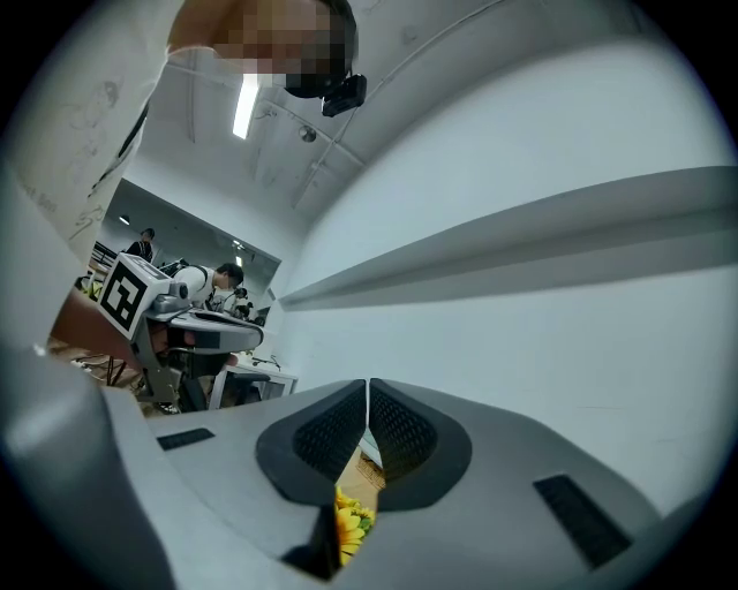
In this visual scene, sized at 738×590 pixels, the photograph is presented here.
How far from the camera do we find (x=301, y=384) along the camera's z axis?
1148 millimetres

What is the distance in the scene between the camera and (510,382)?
0.318 metres

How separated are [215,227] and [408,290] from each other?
3.016m

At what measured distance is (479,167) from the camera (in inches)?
17.29

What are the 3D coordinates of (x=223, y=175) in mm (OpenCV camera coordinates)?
(-2451, -1893, 2076)

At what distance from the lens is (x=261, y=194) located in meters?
2.495

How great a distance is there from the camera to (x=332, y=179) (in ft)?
6.936

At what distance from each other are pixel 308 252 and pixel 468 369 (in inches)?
78.06

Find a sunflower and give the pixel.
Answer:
[353, 520]

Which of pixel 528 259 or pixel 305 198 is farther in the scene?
pixel 305 198

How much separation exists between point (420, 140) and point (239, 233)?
2716 millimetres

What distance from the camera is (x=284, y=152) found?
1907 millimetres

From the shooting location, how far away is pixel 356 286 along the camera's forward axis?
1.048 m

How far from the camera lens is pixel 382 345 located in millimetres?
699

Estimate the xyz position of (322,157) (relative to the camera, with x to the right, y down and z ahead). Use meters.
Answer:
(-0.557, -1.539, 1.714)

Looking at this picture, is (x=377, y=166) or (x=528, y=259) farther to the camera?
(x=377, y=166)

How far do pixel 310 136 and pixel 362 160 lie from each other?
2.115ft

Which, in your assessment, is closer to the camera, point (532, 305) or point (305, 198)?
point (532, 305)
